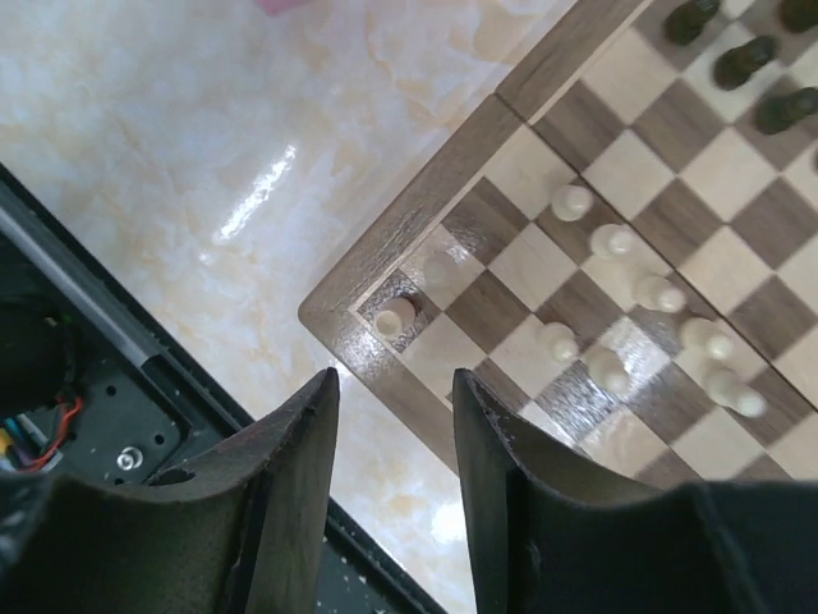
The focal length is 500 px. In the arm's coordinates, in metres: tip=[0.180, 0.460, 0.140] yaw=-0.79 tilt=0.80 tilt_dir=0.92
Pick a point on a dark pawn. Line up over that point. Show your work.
Dark pawn: pixel (734, 69)
Where the gripper would land: (426, 336)
Gap right in the picture ~ 0.126 m
Gap up in the picture ~ 0.114 m
Picture right, in the arm's axes = (cos(yaw), sin(yaw)) = (cos(-0.79), sin(-0.79)) = (0.704, -0.710)
Picture up, in the arm's axes = (-sin(yaw), cos(yaw)) = (0.710, 0.704)
Move = gap right * picture right + gap up * picture up = 0.126 * (0.704, -0.710) + 0.114 * (0.710, 0.704) = (0.170, -0.009) m
Goal = tip + move = (0.180, 0.460) + (0.170, -0.009) = (0.350, 0.451) m
Distance to move = sqrt(0.170**2 + (-0.009)**2) = 0.170 m
Already lined up (within 0.02 m)? 0.170 >= 0.02, so no
